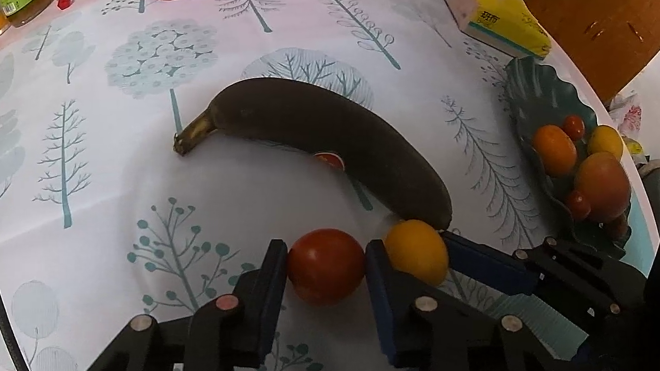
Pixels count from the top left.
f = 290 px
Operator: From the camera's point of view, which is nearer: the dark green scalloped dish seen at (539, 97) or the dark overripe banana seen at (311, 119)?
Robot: The dark overripe banana is closer.
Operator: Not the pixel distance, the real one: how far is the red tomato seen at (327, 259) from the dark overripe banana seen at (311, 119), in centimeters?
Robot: Approximately 6.8 cm.
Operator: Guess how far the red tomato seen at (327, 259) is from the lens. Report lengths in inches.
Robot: Somewhere near 4.3 in.
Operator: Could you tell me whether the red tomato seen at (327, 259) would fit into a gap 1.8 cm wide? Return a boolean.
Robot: false
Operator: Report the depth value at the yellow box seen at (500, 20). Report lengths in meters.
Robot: Estimated at 0.247 m.
